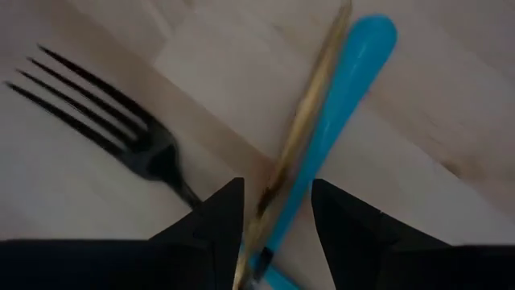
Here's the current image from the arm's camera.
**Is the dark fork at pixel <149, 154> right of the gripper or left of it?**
Left!

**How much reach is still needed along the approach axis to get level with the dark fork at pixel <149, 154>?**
0.010 m along the approach axis.

